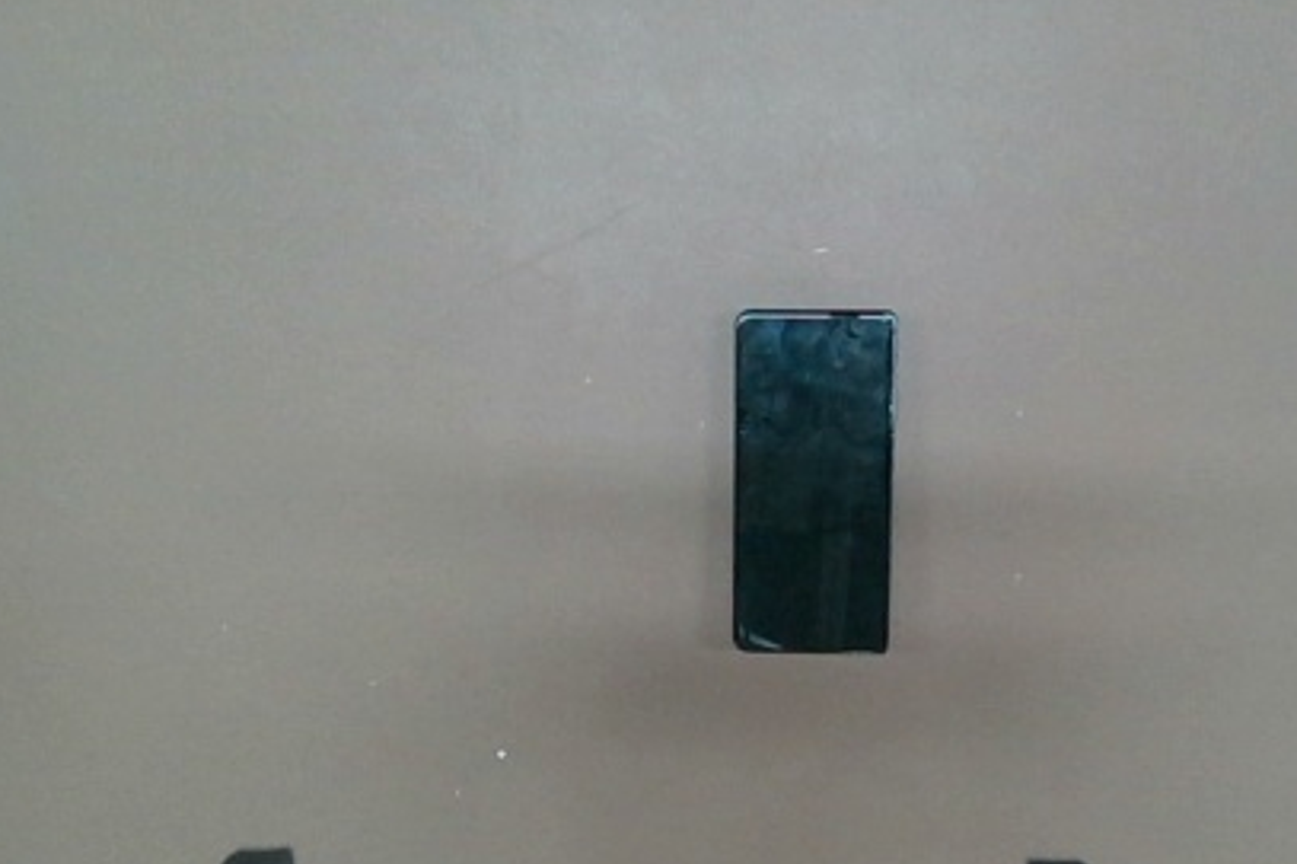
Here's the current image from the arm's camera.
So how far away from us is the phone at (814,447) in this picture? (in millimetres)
556 millimetres
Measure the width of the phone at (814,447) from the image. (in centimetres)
6.9 centimetres
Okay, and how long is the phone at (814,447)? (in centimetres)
15.6 centimetres
